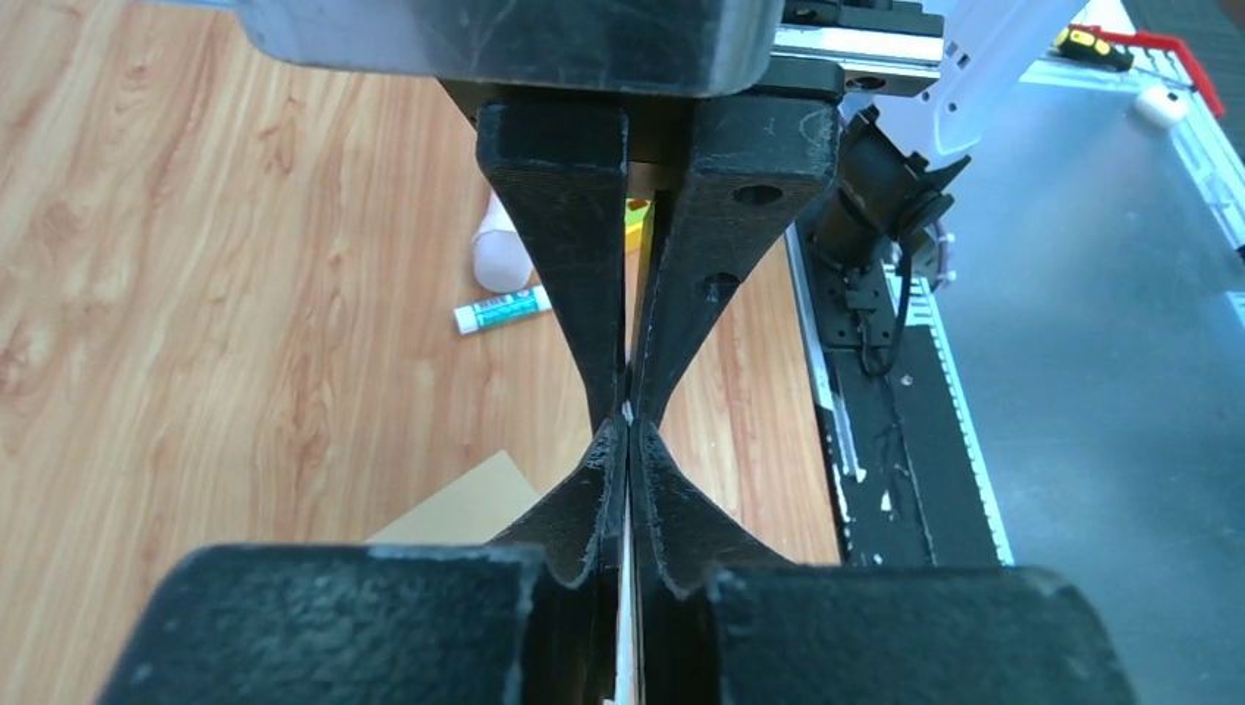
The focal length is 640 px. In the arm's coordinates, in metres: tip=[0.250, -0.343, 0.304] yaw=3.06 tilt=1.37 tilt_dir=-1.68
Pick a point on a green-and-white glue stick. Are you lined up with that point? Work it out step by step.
Green-and-white glue stick: at (520, 304)
Spot straight below the gripper: (573, 593)
Gap right in the picture ≈ -0.051 m
Gap up in the picture ≈ 0.201 m
Picture right, in the arm's axes = (cos(yaw), sin(yaw)) = (cos(3.06), sin(3.06)) = (-0.997, 0.082)
Picture up, in the arm's axes = (-sin(yaw), cos(yaw)) = (-0.082, -0.997)
Move = gap right × picture right + gap up × picture up = -0.051 × (-0.997, 0.082) + 0.201 × (-0.082, -0.997) = (0.034, -0.205) m
New position = tip + move = (0.250, -0.343) + (0.034, -0.205) = (0.284, -0.548) m
Distance to move = √(0.034² + (-0.205)²) = 0.208 m
Lined up (within 0.02 m)? 0.208 ≥ 0.02, so no
